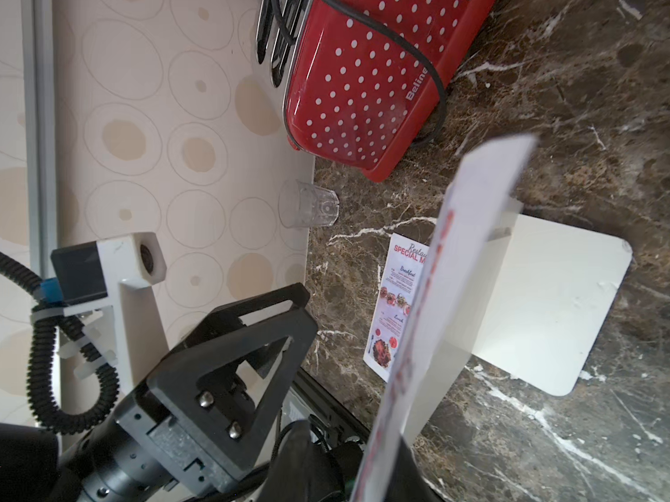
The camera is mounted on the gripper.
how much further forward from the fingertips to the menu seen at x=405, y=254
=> 33.3 centimetres
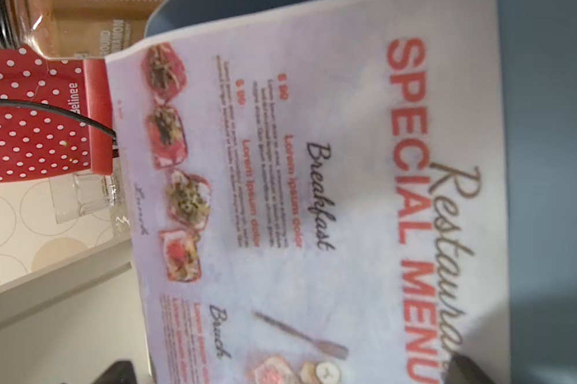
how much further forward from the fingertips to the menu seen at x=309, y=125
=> 3.0 centimetres
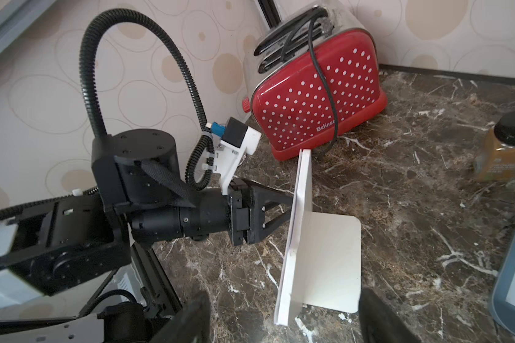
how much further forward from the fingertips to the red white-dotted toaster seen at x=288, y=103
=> 34.2 centimetres
